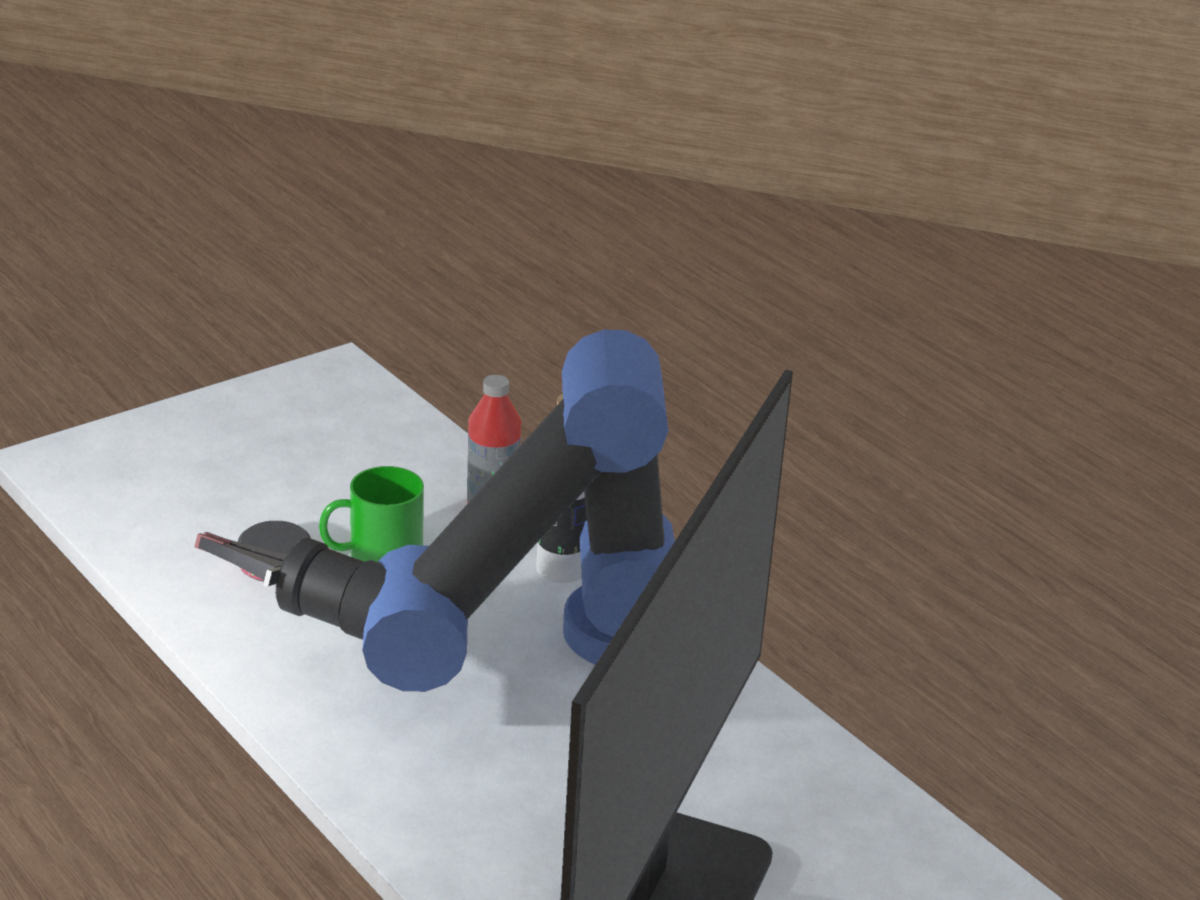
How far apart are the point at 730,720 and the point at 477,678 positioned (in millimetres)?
280

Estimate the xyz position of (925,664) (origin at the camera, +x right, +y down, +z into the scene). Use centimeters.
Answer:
(54.0, 35.6, 361.4)

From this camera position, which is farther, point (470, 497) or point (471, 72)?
point (471, 72)

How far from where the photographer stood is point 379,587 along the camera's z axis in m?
2.272

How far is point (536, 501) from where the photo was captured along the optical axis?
2256 mm

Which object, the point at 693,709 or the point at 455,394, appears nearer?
the point at 693,709

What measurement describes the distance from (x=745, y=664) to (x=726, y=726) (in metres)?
0.143

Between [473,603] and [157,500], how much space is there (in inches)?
21.87

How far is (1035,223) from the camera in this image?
4974 mm

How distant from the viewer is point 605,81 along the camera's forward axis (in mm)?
5109

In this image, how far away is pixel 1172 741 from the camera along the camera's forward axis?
3.476 meters

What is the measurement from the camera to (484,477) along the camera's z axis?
260.4cm

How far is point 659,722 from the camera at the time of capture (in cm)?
190.9

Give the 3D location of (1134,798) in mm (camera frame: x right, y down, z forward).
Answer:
(823, 536, 3353)

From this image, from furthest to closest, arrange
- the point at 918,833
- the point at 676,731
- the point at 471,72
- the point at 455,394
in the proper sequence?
1. the point at 471,72
2. the point at 455,394
3. the point at 918,833
4. the point at 676,731

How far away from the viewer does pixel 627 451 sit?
7.417 ft

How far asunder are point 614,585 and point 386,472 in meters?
0.348
